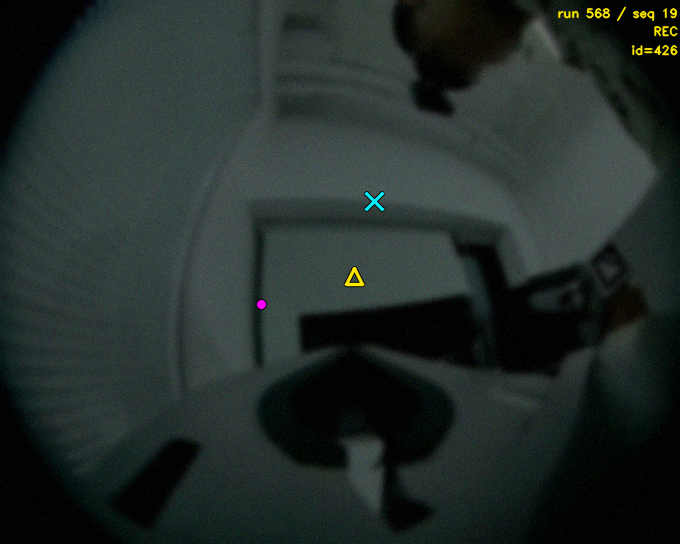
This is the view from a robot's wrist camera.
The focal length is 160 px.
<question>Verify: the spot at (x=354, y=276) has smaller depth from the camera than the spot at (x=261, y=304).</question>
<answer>No.</answer>
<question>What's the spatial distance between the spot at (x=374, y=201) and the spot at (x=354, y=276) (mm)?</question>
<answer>410</answer>
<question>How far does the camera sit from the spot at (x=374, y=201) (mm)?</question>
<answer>799</answer>
